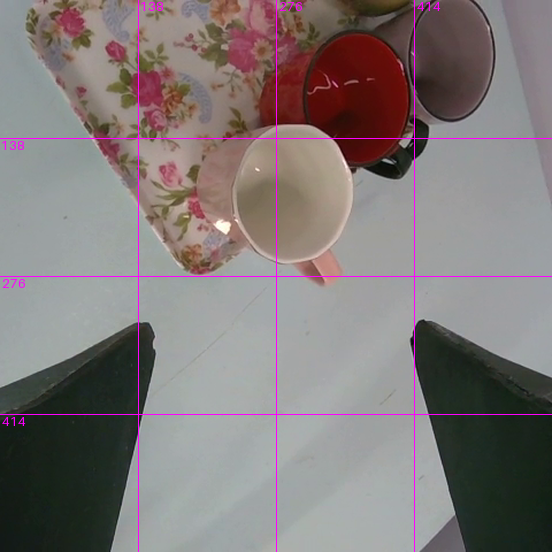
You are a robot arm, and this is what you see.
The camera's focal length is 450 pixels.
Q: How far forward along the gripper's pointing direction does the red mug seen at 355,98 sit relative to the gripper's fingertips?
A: 0.261 meters
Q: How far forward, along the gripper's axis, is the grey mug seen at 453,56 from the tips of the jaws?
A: 0.281 meters
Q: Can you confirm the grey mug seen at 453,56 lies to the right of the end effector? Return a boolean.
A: True
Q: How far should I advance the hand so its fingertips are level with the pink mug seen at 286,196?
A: 0.187 meters
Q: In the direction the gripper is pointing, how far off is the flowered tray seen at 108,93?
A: 0.219 meters
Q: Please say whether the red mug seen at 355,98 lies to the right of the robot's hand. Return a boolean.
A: True
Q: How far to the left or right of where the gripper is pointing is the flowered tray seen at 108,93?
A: Left: 0.124 meters
